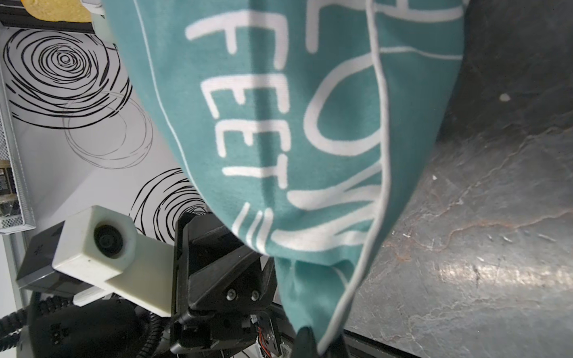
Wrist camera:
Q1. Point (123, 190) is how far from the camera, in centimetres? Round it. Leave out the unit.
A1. 79

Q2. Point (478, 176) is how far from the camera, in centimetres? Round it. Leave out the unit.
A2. 14

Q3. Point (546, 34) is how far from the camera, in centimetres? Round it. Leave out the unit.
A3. 11

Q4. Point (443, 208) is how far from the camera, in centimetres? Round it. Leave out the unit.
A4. 16

